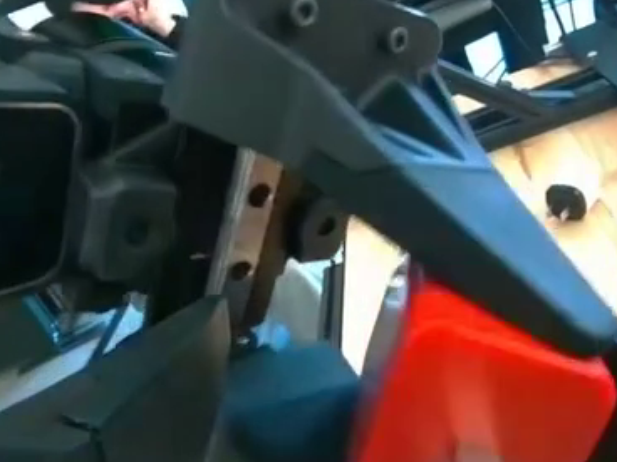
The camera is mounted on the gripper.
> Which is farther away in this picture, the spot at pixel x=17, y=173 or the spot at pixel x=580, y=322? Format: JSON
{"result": "spot at pixel x=17, y=173"}
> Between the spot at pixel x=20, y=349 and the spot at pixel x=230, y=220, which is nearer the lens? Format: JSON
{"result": "spot at pixel x=230, y=220"}
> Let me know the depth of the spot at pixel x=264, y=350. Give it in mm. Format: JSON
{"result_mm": 139}
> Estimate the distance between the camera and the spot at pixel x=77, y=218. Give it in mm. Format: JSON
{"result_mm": 116}
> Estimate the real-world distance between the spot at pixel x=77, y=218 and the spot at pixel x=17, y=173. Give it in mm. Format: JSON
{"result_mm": 14}
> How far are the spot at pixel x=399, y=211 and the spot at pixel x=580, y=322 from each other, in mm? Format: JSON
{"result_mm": 29}
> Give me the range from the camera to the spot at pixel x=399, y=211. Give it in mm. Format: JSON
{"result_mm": 81}
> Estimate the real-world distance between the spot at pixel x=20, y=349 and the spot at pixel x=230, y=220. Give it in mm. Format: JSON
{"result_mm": 2863}
